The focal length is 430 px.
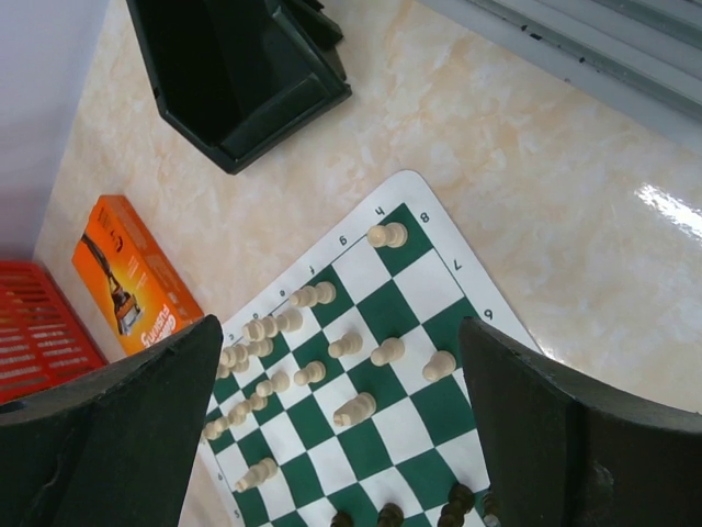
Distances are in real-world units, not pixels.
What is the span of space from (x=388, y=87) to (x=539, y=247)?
0.145 m

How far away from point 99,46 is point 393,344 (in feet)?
1.493

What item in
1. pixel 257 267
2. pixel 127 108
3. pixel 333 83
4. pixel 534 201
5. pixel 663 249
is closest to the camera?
pixel 663 249

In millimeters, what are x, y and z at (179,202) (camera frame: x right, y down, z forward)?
(-165, -62, 412)

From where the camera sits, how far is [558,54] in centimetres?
23.8

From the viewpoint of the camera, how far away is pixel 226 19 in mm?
358

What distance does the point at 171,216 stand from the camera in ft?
1.377

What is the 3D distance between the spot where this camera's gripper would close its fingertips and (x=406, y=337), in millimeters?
156

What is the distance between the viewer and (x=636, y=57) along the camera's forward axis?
220mm

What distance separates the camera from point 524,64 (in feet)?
0.802

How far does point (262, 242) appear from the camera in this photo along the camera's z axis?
14.17 inches

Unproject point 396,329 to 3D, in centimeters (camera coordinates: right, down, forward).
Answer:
(3.2, 4.4, 30.0)

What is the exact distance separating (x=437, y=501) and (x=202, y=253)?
0.933 feet

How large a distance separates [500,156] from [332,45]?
14.3cm

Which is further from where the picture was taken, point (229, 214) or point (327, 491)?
point (229, 214)

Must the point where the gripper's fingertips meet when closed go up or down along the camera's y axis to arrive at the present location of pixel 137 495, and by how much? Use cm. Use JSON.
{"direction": "down", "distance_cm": 2.7}

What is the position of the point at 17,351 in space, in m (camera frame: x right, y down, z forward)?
(-0.343, 0.087, 0.437)

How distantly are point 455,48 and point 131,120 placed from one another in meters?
0.345

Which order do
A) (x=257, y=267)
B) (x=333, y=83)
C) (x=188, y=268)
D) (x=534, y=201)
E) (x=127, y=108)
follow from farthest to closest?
1. (x=127, y=108)
2. (x=188, y=268)
3. (x=257, y=267)
4. (x=333, y=83)
5. (x=534, y=201)

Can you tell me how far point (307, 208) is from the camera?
1.091 feet

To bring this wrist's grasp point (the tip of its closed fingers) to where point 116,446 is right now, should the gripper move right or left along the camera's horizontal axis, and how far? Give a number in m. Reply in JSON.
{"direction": "left", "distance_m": 0.040}

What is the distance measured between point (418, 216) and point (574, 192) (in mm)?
93

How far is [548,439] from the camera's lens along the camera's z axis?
0.085 meters

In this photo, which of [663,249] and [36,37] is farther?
[36,37]

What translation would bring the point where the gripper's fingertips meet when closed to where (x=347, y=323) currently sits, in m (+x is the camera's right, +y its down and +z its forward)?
(0.001, 0.022, 0.172)

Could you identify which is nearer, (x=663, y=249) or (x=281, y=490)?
(x=663, y=249)

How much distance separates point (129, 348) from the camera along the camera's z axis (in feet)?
1.438
